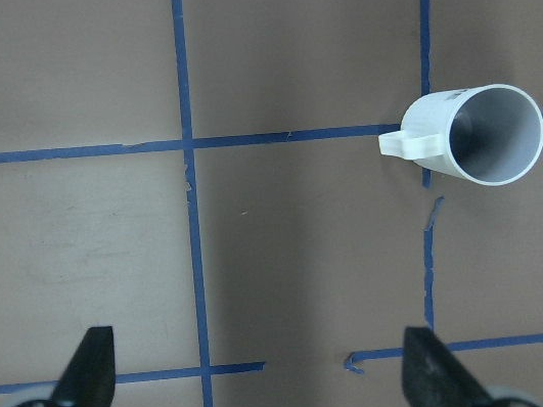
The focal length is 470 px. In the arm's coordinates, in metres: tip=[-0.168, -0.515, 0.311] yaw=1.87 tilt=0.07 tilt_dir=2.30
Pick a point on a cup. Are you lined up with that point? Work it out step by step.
Cup: at (478, 135)
Spot straight below the gripper: (212, 200)
Error right in the image ≈ 0.262 m
Error up in the image ≈ 0.058 m
Image right, in the arm's axes = (cos(yaw), sin(yaw)) = (cos(1.87), sin(1.87)) = (-0.295, 0.956)
Image up, in the arm's axes = (-sin(yaw), cos(yaw)) = (-0.956, -0.295)
Move = error right · image right + error up · image up = 0.262 · (-0.295, 0.956) + 0.058 · (-0.956, -0.295) = (-0.133, 0.233) m
Goal = tip + move = (-0.168, -0.515) + (-0.133, 0.233) = (-0.301, -0.282) m
Length of the move = √((-0.133)² + 0.233²) = 0.268 m
Lined up (within 0.02 m)? 0.268 ≥ 0.02, so no
